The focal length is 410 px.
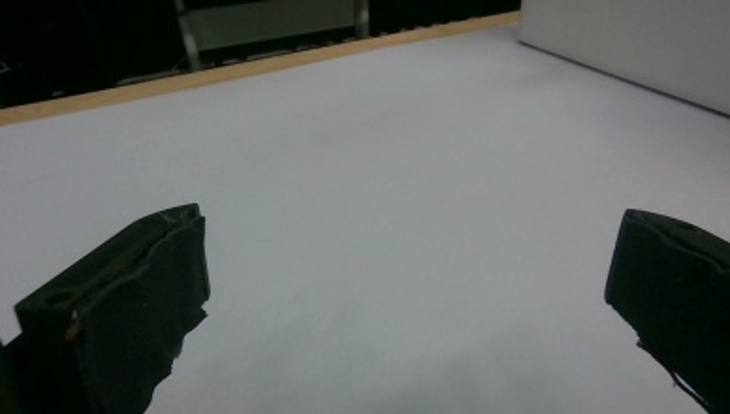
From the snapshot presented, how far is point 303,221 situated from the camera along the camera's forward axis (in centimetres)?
24.5

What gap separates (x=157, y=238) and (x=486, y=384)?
0.144 metres

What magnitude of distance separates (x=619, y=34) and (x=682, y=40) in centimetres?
5.5

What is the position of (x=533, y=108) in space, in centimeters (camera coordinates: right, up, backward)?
(14.9, 8.7, -35.8)

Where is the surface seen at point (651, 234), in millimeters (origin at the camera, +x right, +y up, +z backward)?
(55, -5, -77)

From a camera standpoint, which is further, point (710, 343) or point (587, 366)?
point (587, 366)

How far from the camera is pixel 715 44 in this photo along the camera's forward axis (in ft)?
1.077

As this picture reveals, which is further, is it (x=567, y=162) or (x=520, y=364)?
(x=567, y=162)

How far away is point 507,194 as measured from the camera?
0.864 feet

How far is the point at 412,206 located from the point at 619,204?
0.132 m

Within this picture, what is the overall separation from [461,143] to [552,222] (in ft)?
0.321

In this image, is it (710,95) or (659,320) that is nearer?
(659,320)

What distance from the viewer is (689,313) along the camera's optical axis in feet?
0.228

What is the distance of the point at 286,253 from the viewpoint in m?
0.226

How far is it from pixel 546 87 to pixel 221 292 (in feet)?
1.146

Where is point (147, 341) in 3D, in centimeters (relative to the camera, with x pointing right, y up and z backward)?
(-3.8, -2.3, -7.1)

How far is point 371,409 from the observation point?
160 mm

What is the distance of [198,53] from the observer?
1606mm

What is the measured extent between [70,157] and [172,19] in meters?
1.451

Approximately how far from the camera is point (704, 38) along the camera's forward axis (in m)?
0.332

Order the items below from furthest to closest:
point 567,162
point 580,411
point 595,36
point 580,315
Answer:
point 595,36 → point 567,162 → point 580,315 → point 580,411

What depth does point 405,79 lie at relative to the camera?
0.409 meters

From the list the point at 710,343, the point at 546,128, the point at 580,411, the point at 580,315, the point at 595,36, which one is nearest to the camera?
the point at 710,343
